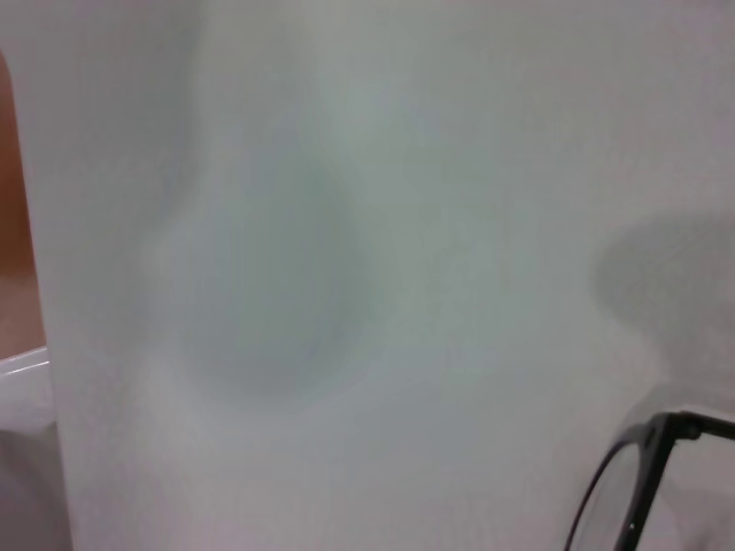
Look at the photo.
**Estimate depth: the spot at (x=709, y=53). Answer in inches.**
Approximately 9.3 inches

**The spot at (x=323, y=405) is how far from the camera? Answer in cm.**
Approximately 22.4 centimetres

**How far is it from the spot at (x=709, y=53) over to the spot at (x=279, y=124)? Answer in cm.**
Approximately 14.6 centimetres

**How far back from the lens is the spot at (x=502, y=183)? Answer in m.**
Approximately 0.229 metres

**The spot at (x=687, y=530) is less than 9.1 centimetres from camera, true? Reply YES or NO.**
NO

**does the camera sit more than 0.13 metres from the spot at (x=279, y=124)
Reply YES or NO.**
YES

